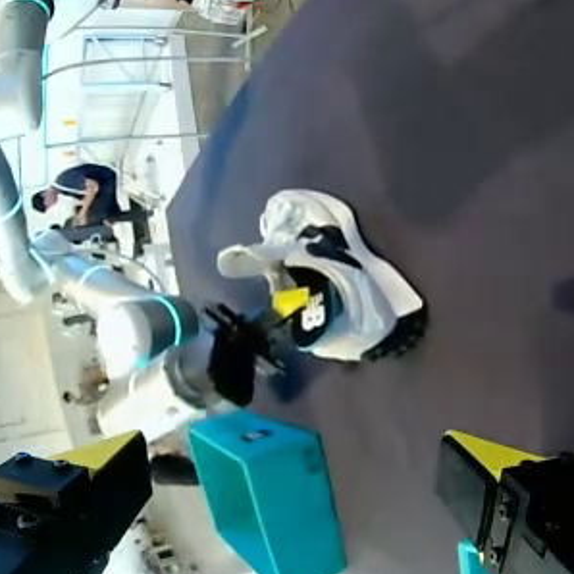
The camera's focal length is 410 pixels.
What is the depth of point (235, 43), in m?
2.29
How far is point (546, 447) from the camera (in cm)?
30.7
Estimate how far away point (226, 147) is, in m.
0.81
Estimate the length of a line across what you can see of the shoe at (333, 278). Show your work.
Real size ~ 13.4 cm
Opposite edges: (288, 326), (367, 245)
Size in the image = sqrt((367 - 288)**2 + (326 - 245)**2) = 113 px
